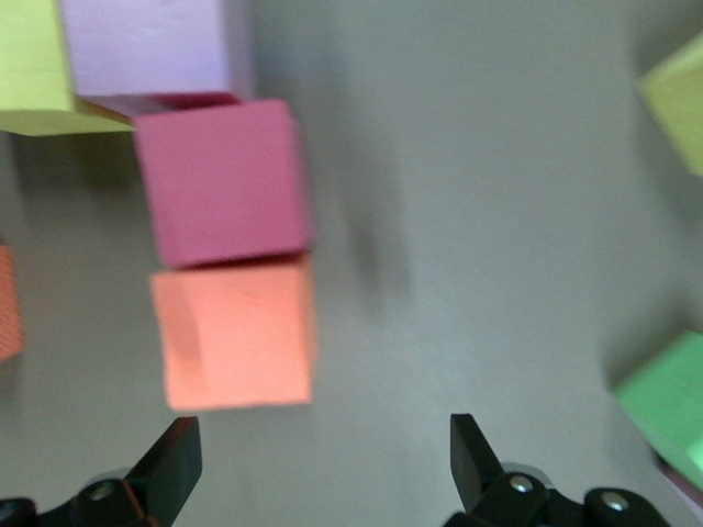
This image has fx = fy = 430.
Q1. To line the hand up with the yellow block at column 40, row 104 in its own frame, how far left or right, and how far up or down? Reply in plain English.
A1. Move the gripper 4.3 in left and 4.8 in up.

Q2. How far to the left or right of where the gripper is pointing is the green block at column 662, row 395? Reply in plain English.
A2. Best guess: 7.1 in right.

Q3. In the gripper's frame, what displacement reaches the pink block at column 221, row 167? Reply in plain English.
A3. The fingertips will meet the pink block at column 221, row 167 after a gripper-frame move of 1.6 in left, 3.8 in up and 0.6 in forward.

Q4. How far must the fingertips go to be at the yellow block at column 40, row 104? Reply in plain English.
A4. 6.5 in away.

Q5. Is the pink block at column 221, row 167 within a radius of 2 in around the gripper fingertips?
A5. No.

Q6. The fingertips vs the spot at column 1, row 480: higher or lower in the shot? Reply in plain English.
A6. The fingertips are higher in the shot.

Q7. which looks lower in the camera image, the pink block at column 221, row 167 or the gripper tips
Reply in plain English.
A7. In the camera image, the gripper tips appear lower than the pink block at column 221, row 167.

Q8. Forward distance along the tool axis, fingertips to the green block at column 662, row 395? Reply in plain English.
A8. About 2.4 in.

